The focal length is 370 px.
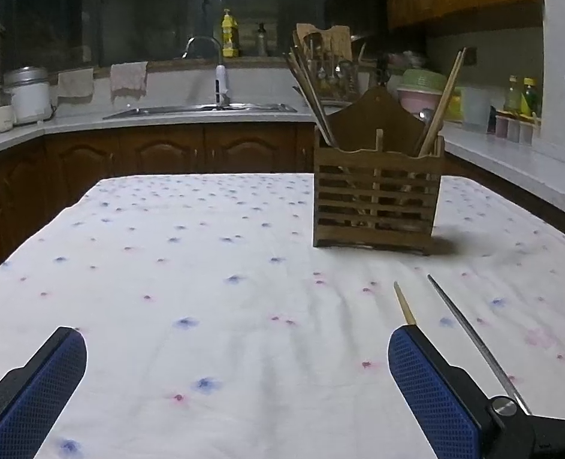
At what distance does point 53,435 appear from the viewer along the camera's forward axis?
163mm

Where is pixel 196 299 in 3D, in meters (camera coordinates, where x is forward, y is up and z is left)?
(0.319, -0.062, 0.076)

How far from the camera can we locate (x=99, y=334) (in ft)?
0.852

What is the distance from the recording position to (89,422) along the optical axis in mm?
180

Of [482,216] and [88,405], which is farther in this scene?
[482,216]

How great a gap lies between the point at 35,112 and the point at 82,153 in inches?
18.80

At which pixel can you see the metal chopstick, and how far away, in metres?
[473,335], 0.274 metres

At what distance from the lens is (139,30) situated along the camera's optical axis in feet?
5.905

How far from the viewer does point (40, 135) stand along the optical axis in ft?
4.109

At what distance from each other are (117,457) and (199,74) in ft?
6.208

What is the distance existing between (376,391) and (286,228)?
11.04 inches

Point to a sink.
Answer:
(201, 108)

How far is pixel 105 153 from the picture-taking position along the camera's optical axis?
4.440ft

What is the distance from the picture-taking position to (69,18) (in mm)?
1702

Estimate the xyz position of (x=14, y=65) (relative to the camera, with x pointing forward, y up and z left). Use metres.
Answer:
(1.731, 1.063, 1.681)

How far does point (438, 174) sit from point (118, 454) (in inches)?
15.23

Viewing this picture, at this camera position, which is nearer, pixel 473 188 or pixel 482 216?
pixel 482 216

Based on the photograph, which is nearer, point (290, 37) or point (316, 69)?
point (316, 69)

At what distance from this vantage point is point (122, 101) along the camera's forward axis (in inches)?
69.89

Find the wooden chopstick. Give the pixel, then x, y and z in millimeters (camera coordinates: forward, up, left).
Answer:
[402, 302], at (323, -66, -111)
